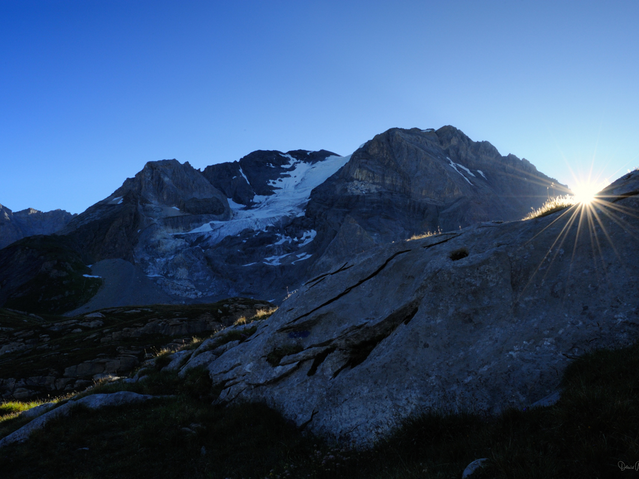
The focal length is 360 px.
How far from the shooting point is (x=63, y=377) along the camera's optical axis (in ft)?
118

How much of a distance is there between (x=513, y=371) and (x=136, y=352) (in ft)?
143

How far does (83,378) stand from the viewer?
119 ft

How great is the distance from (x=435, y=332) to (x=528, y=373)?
244 centimetres

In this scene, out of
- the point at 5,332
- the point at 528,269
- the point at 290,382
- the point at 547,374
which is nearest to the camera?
the point at 547,374

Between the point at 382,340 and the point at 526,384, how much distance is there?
169 inches

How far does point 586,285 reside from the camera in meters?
9.06

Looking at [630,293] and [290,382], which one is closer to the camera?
[630,293]

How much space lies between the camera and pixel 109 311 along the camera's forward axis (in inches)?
2674

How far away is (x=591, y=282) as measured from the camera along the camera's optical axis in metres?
9.05

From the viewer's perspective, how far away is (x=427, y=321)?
10252 mm

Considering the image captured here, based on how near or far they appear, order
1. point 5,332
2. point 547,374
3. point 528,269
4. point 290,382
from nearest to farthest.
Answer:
point 547,374 < point 528,269 < point 290,382 < point 5,332

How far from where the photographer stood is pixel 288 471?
7.95m

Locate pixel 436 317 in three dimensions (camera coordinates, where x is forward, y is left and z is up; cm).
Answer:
(1023, -338, -227)

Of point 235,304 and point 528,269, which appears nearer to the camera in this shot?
point 528,269

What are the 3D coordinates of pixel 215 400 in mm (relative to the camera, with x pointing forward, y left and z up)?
(13472, 3896, -6074)

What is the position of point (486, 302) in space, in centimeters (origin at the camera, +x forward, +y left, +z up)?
(1010, -476, -181)

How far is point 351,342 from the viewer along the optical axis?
38.8 ft

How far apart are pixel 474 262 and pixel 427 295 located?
1782mm

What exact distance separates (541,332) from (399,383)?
3757 mm

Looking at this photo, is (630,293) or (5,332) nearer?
(630,293)

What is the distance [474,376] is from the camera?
8600 millimetres

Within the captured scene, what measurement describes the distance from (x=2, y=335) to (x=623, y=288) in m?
70.6
